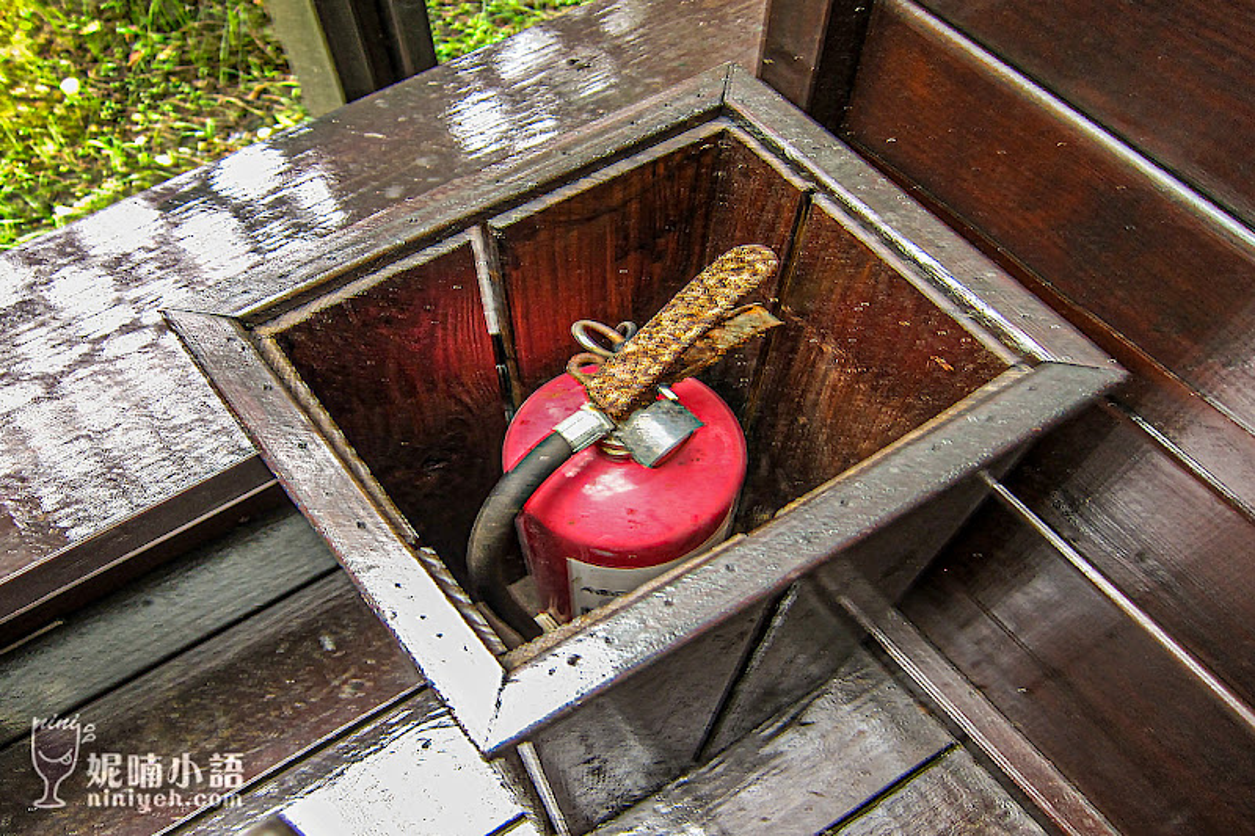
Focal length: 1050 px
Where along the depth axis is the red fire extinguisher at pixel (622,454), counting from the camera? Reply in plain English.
Maybe 27.5 inches.
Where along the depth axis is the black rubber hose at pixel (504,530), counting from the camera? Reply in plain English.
Maybe 25.8 inches.
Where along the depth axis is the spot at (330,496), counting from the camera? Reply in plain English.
Maybe 21.9 inches.
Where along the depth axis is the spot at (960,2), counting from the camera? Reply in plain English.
Maybe 28.6 inches.
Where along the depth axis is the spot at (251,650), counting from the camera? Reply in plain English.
Maybe 36.5 inches.
